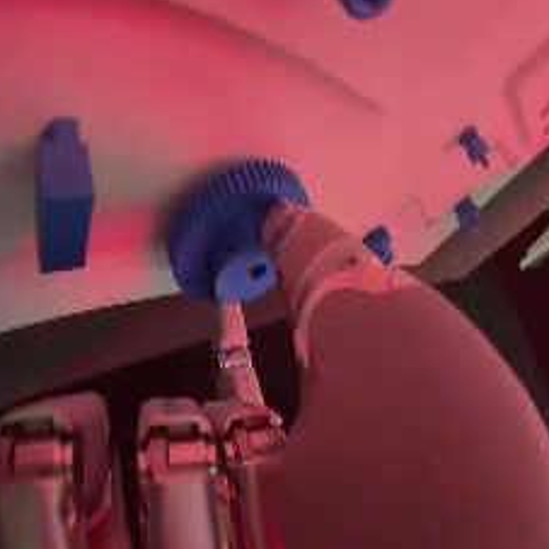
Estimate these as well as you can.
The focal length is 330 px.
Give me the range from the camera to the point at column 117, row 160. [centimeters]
9.4
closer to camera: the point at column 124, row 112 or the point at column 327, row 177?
point at column 124, row 112
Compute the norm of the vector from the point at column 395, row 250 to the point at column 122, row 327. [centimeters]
22.2
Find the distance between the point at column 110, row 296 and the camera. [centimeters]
14.2
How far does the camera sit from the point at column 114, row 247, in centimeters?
12.2
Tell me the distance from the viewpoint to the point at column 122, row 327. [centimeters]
17.7
